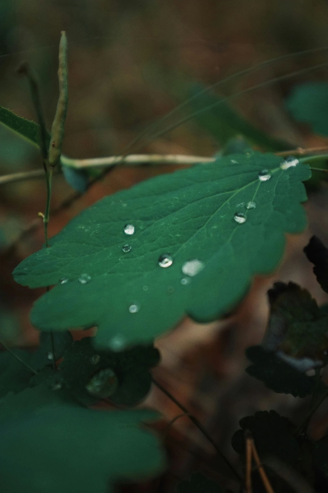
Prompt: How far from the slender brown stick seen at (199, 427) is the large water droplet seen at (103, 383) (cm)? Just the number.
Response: 2.3

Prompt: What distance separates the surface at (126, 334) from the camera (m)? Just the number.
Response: 0.078

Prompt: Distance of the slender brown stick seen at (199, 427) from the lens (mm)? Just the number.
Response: 103

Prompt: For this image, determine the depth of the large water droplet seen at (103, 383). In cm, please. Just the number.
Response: 9.7

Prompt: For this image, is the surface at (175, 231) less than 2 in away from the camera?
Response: No.

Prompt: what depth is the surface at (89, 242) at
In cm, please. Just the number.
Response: 10.1

